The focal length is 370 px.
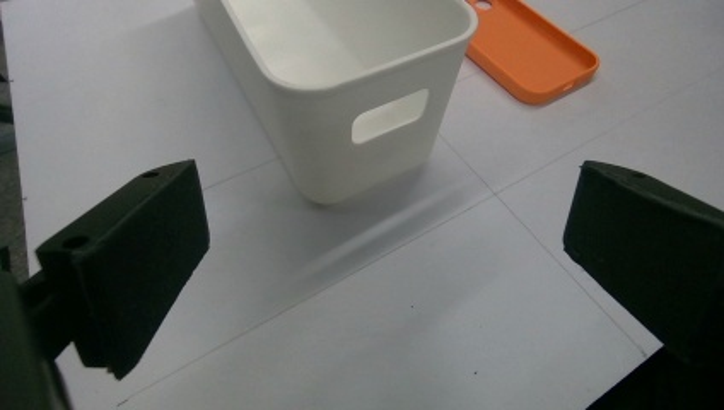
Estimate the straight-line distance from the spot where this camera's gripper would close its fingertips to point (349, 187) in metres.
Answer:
0.097

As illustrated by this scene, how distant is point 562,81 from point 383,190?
0.554 ft

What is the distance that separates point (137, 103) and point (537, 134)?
0.282 m

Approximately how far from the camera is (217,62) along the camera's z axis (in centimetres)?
29.0

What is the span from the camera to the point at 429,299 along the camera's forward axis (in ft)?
0.621

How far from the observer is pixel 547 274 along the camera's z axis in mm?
197

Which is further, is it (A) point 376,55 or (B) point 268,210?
(A) point 376,55

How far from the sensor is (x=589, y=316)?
0.605 ft

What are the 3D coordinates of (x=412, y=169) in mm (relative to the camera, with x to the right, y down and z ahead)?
(31, -22, 233)

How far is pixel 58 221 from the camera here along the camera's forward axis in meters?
0.212

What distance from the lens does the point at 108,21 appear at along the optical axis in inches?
12.60

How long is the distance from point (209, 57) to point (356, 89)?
8.11 inches

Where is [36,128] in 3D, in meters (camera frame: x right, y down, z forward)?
(-0.222, -0.052, 0.251)

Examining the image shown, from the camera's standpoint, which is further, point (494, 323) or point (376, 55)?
point (376, 55)

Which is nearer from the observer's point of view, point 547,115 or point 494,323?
point 494,323

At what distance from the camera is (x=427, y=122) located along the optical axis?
190 millimetres

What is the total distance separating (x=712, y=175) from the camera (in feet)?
0.760

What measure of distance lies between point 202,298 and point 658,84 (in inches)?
13.59

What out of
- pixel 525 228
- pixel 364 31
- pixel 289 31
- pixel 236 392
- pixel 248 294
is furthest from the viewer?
pixel 289 31

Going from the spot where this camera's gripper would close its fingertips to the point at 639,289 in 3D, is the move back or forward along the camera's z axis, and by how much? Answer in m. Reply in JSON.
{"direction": "back", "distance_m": 0.037}

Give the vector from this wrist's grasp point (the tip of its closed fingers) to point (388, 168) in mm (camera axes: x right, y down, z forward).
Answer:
(10, -16, 102)

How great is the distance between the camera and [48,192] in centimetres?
22.3

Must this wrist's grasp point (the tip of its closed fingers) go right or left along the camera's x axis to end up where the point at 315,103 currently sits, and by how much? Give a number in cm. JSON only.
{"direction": "left", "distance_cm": 2.3}

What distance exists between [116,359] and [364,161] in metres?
0.144

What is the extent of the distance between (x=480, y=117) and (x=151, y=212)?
0.234 metres

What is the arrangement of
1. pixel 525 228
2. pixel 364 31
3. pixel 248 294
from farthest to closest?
pixel 364 31 → pixel 525 228 → pixel 248 294

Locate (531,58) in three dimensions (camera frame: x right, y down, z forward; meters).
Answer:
(0.133, -0.115, 0.289)
